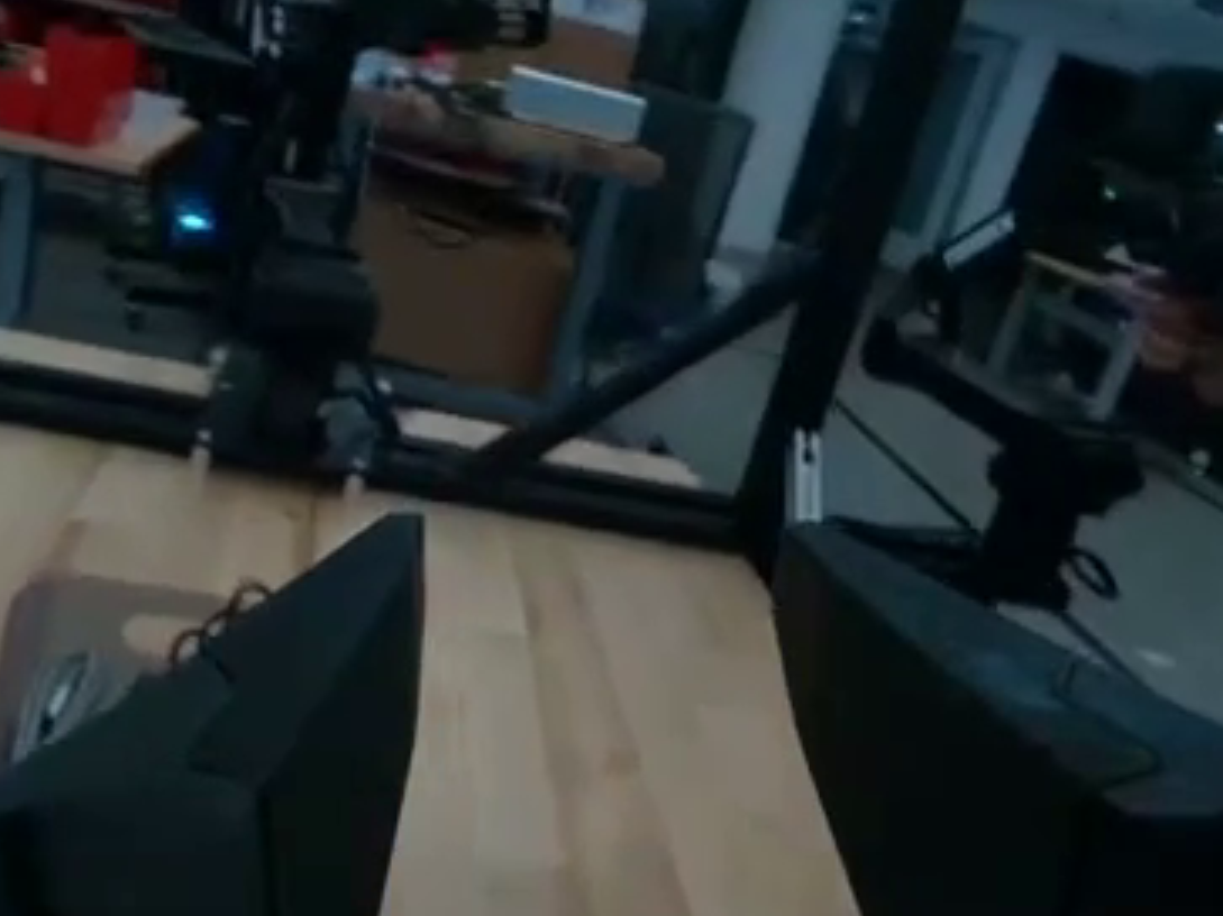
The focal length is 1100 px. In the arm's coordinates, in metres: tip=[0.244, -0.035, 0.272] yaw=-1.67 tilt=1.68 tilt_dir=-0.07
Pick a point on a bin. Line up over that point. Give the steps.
Bin: at (92, 668)
Where the gripper would land: below the image
Error right in the image ~ -0.135 m
Error up in the image ~ 0.287 m
Image right, in the arm's axes = (cos(yaw), sin(yaw)) = (cos(-1.67), sin(-1.67)) = (-0.099, -0.995)
Image up, in the arm's axes = (-sin(yaw), cos(yaw)) = (0.995, -0.099)
Move = error right * image right + error up * image up = -0.135 * (-0.099, -0.995) + 0.287 * (0.995, -0.099) = (0.299, 0.106) m
Target = tip + move = (0.244, -0.035) + (0.299, 0.106) = (0.543, 0.071) m
Length of the move = sqrt(0.299**2 + 0.106**2) = 0.317 m
Lined up to begin with (within 0.02 m)? 0.317 >= 0.02, so no
